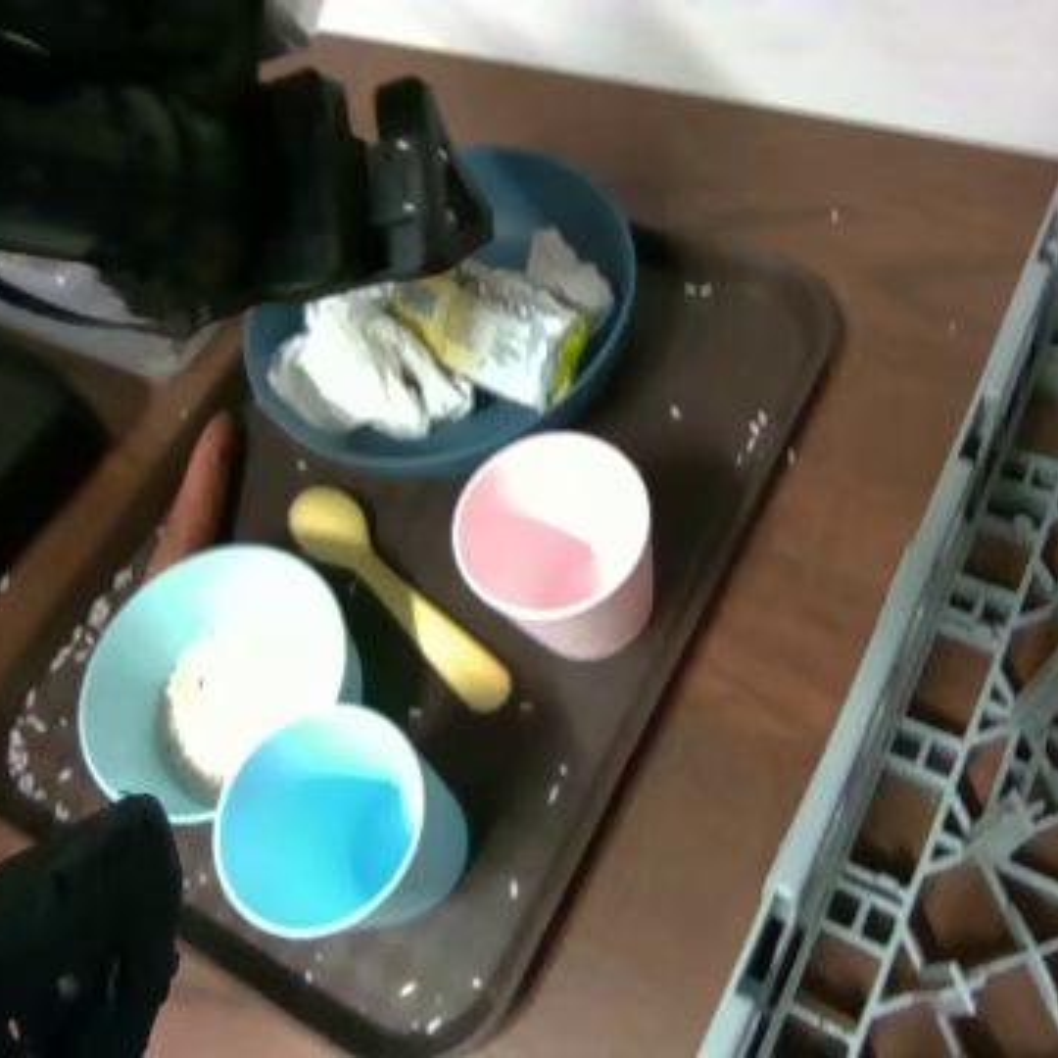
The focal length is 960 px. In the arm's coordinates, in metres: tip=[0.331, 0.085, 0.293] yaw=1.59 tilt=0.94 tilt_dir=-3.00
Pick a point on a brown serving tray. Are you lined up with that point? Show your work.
Brown serving tray: pixel (407, 988)
Spot straight below the gripper: (752, 987)
Offset right in the image ~ -0.141 m
Offset up in the image ~ 0.005 m
Image right, in the arm's axes = (cos(yaw), sin(yaw)) = (cos(1.59), sin(1.59)) = (-0.019, 1.000)
Image up, in the arm's axes = (-sin(yaw), cos(yaw)) = (-1.000, -0.019)
Move = offset right * image right + offset up * image up = -0.141 * (-0.019, 1.000) + 0.005 * (-1.000, -0.019) = (-0.002, -0.141) m
New position = tip + move = (0.331, 0.085) + (-0.002, -0.141) = (0.329, -0.056) m
Length of the move = sqrt((-0.002)**2 + (-0.141)**2) = 0.141 m
Lined up (within 0.02 m)? 0.141 >= 0.02, so no
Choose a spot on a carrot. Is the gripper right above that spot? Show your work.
Carrot: pixel (189, 527)
Spot straight below the gripper: (752, 987)
Offset right in the image ~ -0.269 m
Offset up in the image ~ 0.208 m
Image right, in the arm's axes = (cos(yaw), sin(yaw)) = (cos(1.59), sin(1.59)) = (-0.019, 1.000)
Image up, in the arm's axes = (-sin(yaw), cos(yaw)) = (-1.000, -0.019)
Move = offset right * image right + offset up * image up = -0.269 * (-0.019, 1.000) + 0.208 * (-1.000, -0.019) = (-0.203, -0.273) m
New position = tip + move = (0.331, 0.085) + (-0.203, -0.273) = (0.128, -0.188) m
Length of the move = sqrt((-0.203)**2 + (-0.273)**2) = 0.340 m
Lined up (within 0.02 m)? 0.340 >= 0.02, so no
